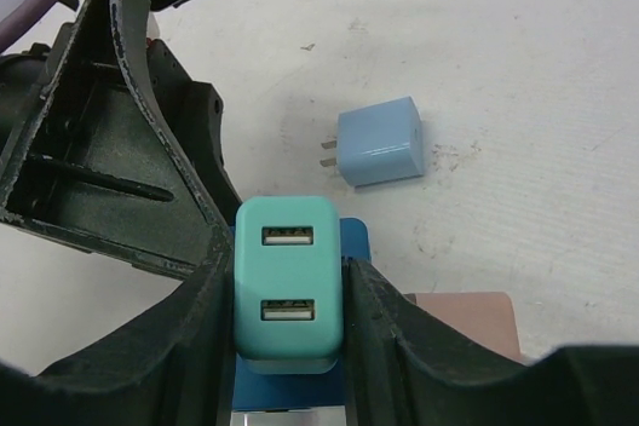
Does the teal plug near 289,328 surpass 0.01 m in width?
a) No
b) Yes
b)
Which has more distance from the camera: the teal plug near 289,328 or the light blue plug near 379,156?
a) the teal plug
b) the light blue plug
b)
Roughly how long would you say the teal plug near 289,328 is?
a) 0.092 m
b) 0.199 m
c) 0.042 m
c)
